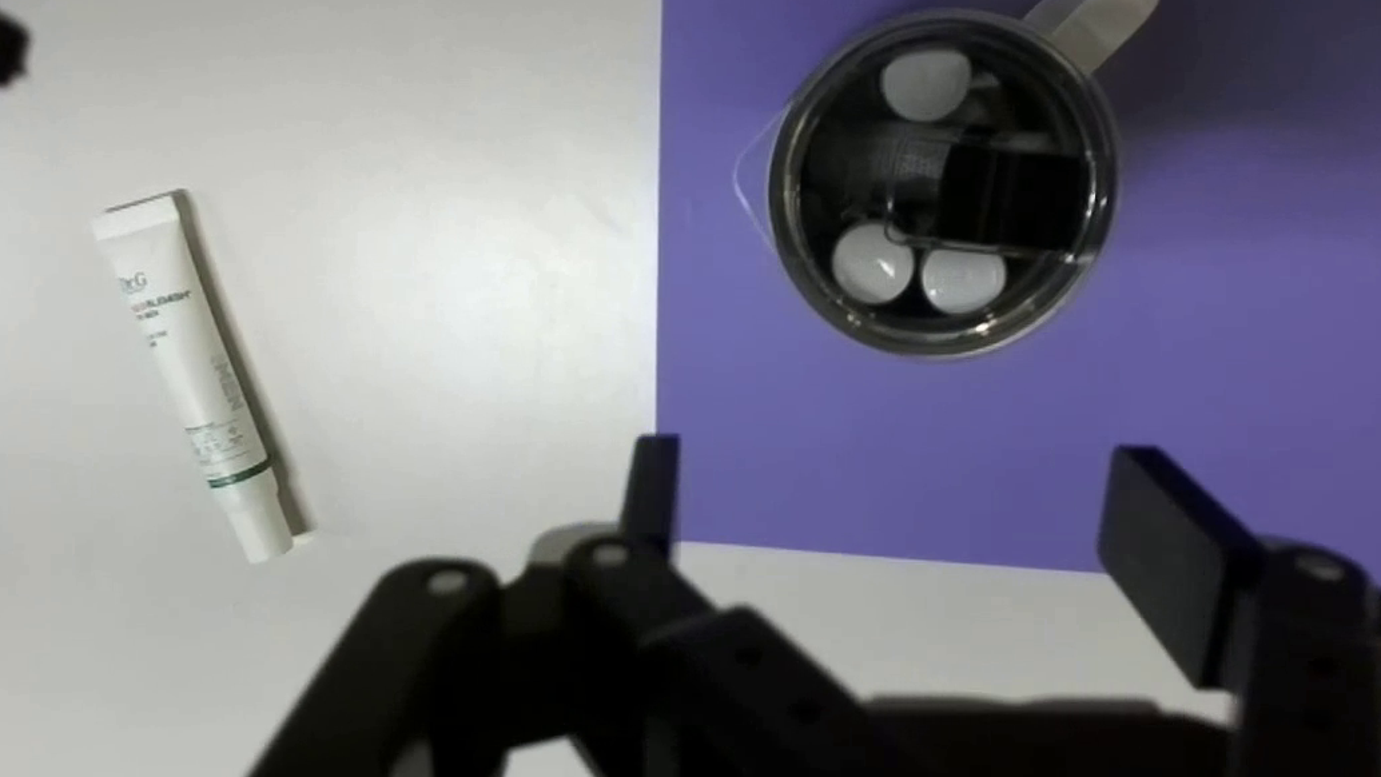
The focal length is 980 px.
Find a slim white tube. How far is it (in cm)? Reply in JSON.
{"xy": [140, 230], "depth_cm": 36.0}
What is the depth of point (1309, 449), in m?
0.354
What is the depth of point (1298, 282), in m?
0.336
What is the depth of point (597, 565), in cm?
11.8
